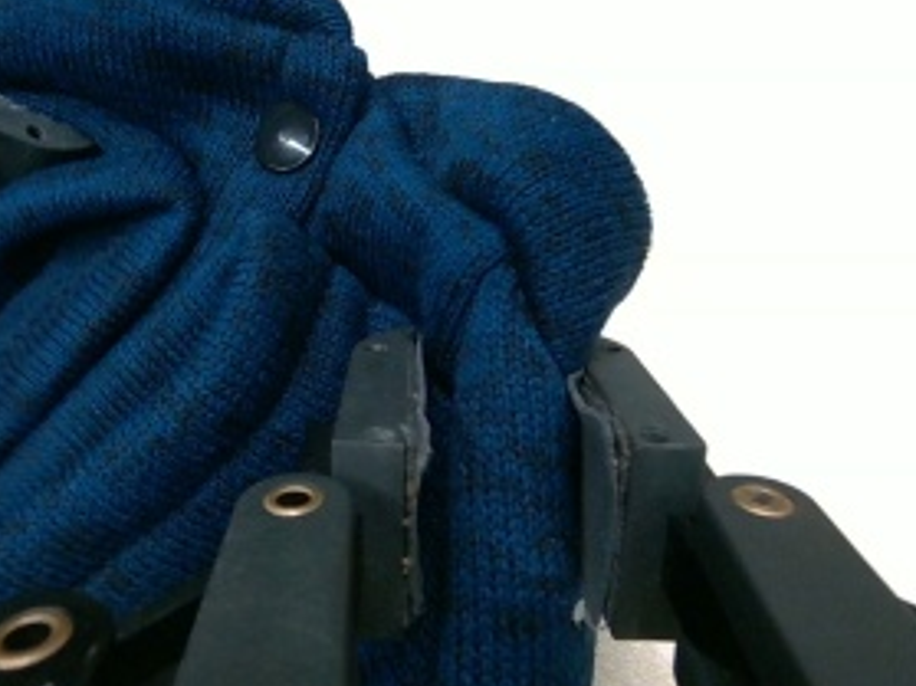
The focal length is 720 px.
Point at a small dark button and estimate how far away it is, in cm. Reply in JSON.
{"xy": [287, 139], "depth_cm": 11.0}
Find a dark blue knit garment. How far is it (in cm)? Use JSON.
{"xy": [34, 362], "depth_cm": 10.4}
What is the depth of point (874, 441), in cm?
13.2
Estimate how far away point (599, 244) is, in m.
0.090
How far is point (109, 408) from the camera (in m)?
0.100
